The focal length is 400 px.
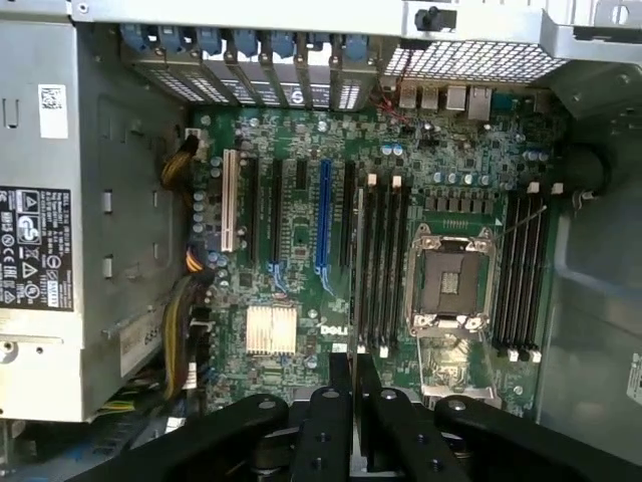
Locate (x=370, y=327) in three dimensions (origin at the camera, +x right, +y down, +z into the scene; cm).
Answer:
(4.5, 7.4, 35.6)

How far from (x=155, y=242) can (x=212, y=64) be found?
135 mm

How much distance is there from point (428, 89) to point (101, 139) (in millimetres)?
241

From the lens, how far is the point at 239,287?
357 millimetres

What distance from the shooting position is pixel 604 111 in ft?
0.848

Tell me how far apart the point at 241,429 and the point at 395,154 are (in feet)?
0.947

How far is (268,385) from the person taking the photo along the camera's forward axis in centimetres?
36.8

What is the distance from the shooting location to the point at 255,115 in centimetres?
33.9

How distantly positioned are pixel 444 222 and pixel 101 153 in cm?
26.7

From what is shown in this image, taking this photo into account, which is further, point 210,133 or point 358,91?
point 210,133

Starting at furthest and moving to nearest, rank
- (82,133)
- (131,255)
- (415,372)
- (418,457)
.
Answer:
(415,372)
(131,255)
(82,133)
(418,457)

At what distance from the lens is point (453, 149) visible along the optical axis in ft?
1.114

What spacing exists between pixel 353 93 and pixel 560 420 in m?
0.314

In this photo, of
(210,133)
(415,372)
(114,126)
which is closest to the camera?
(114,126)

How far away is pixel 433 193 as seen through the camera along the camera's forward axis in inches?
13.53

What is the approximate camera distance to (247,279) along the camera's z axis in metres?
0.354

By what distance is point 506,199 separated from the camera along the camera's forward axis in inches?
13.54

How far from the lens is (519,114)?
0.334m

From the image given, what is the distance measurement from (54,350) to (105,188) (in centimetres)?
9.3

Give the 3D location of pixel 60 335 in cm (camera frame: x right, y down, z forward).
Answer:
(-14.0, 4.9, 21.0)

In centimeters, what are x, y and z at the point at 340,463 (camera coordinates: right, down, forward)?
(0.4, 4.2, 7.6)

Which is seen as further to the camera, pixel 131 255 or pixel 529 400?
pixel 529 400
